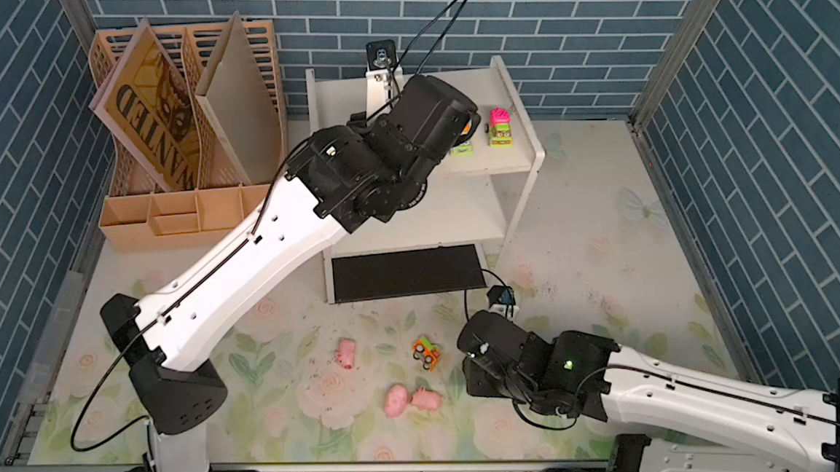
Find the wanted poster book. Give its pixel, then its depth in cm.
(146, 97), 94.5 cm
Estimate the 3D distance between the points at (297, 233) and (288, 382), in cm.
52.1
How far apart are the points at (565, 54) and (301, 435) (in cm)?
89.3
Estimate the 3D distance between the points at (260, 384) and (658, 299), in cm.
70.9
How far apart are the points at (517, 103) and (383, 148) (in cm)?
32.8
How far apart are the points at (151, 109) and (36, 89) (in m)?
0.19
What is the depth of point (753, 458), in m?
0.54
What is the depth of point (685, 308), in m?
0.95
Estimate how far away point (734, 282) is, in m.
0.97
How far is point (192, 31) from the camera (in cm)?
102.1
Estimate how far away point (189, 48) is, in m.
1.03
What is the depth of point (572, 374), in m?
0.56
